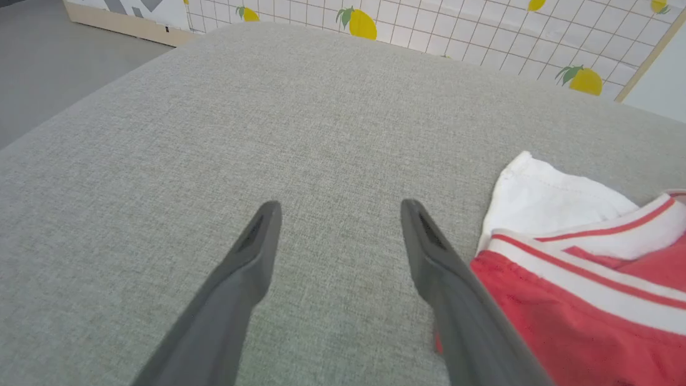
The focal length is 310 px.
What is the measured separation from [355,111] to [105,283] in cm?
18.4

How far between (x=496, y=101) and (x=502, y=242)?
179mm

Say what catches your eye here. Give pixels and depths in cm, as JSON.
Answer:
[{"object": "garment", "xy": [591, 299], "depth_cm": 11.5}, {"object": "lemon-patterned panel", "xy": [429, 18], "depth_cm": 75.5}]

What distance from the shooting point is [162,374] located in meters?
0.054

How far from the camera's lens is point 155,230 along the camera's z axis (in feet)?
0.480

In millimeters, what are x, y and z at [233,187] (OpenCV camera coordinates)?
(-61, -4, 169)

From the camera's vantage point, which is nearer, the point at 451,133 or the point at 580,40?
the point at 451,133

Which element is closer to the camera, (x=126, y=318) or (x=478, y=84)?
(x=126, y=318)

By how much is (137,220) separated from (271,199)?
0.069 m

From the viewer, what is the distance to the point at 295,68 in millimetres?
272

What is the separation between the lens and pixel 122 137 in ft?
0.631

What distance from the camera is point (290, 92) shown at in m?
0.240

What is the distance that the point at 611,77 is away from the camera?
734 millimetres

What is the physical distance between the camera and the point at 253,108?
0.222 meters

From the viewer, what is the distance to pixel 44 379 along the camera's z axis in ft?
0.337

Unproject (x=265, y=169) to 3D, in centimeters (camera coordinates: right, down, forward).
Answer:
(-4.6, -1.4, 18.0)

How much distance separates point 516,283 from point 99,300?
17.2 cm
